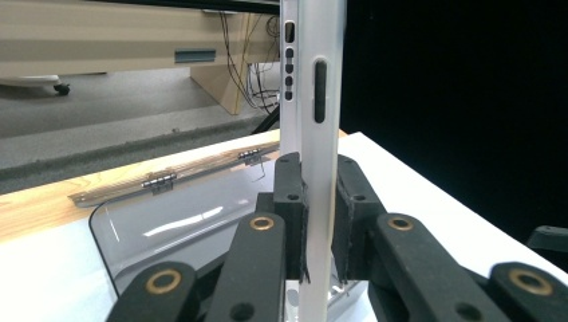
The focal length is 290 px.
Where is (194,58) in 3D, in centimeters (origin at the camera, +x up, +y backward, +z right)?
(49.7, -141.0, -43.2)

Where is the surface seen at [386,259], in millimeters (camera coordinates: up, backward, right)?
(-23, -66, 24)

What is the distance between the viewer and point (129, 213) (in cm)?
34.5

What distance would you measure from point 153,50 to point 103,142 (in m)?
0.476

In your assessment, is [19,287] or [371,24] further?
[371,24]

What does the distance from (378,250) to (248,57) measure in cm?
164.2

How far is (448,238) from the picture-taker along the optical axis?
1.436 ft

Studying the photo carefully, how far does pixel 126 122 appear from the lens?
1462mm

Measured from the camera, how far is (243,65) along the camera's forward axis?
1.600 meters

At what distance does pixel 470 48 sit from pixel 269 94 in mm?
1141

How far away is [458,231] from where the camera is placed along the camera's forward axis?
0.456m

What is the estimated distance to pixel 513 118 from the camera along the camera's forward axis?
1.013m

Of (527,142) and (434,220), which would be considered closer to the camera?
(434,220)

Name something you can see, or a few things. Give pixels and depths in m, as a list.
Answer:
- box (166, 224): 0.343 m
- wooden strip (40, 215): 0.338 m
- phone (315, 134): 0.082 m

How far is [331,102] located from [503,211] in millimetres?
1308

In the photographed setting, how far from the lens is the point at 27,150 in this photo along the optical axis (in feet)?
3.858

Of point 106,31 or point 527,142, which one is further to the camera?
point 106,31

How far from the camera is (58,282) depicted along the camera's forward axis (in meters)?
0.269
